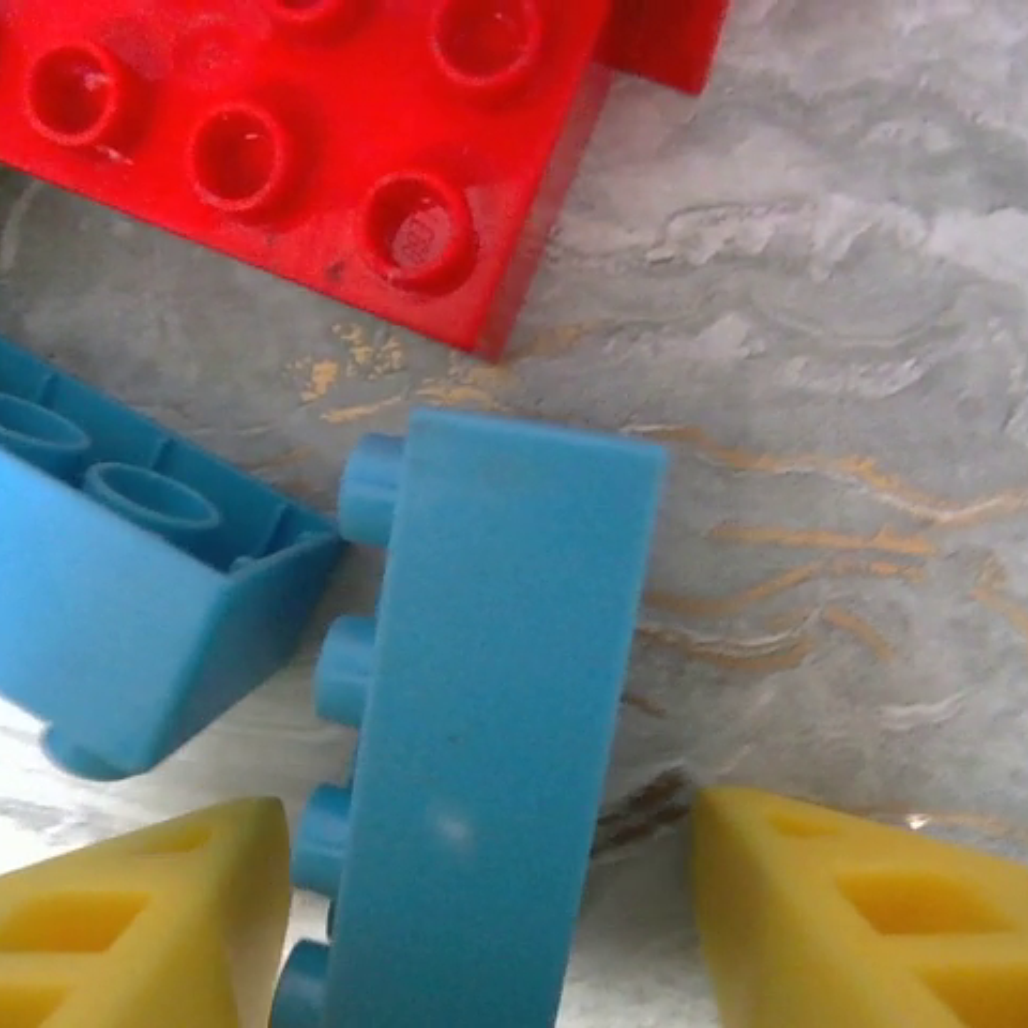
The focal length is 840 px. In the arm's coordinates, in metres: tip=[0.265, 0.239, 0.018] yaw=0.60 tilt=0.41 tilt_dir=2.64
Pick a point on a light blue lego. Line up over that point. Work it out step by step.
Light blue lego: at (65, 562)
Where the gripper would land: (490, 831)
Offset right in the picture: about -0.029 m
Offset up in the picture: about 0.034 m
Picture right, in the arm's axes = (cos(yaw), sin(yaw)) = (cos(0.60), sin(0.60)) = (0.825, 0.565)
Picture up, in the arm's axes = (-sin(yaw), cos(yaw)) = (-0.565, 0.825)
Move = offset right * picture right + offset up * picture up = -0.029 * (0.825, 0.565) + 0.034 * (-0.565, 0.825) = (-0.043, 0.012) m
Target = tip + move = (0.265, 0.239) + (-0.043, 0.012) = (0.222, 0.251) m
Length of the move = sqrt((-0.043)^2 + 0.012^2) = 0.045 m
Lined up already (within 0.02 m)? 0.045 >= 0.02, so no
